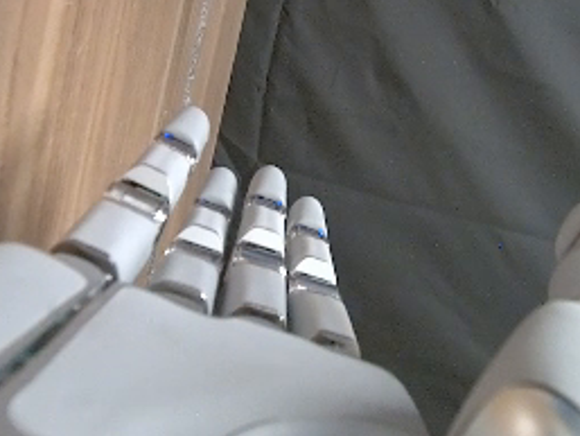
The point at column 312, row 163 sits 70.9 cm from the camera.
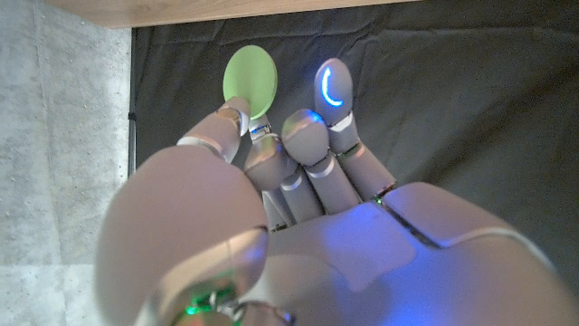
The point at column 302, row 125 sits 7.5 cm from the camera.
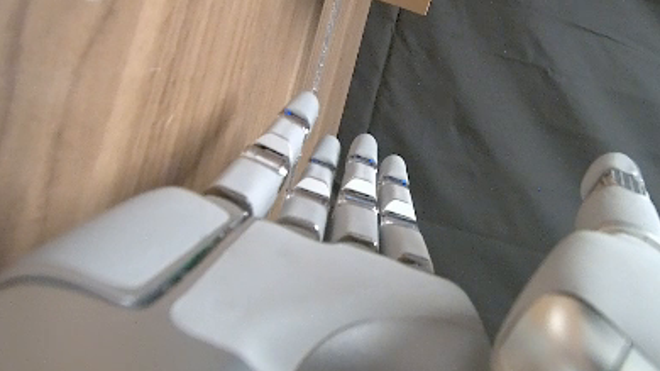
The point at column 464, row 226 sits 61.9 cm from the camera.
